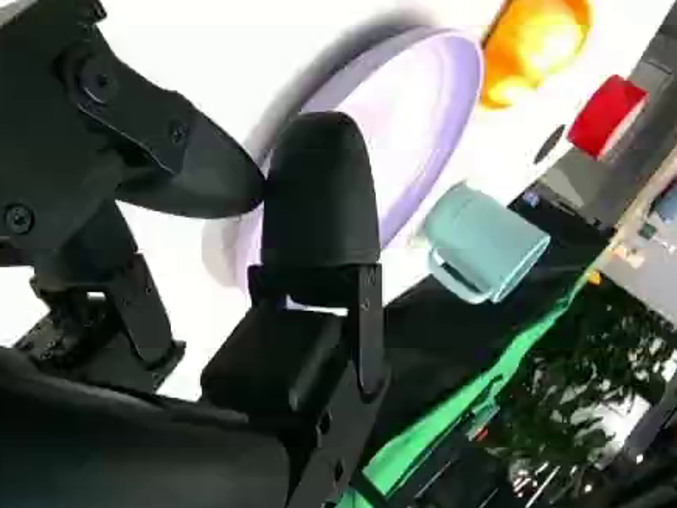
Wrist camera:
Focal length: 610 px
1. When you look at this picture and think about how far things are from the camera, which would you say is nearer, point <272, 126> or the plate seen at <402, 112>? Reply in plain English.
Of point <272, 126> and the plate seen at <402, 112>, the camera is closer to point <272, 126>.
2. Tell me the distance between the camera and the mug seen at <483, 244>. Reply in plain English.
The camera is separated from the mug seen at <483, 244> by 0.56 metres.
3. Of point <514, 407> and point <676, 80>, which lies nearer to the camera? Reply in plain English.
The nearer to the camera, of point <514, 407> and point <676, 80>, is point <676, 80>.
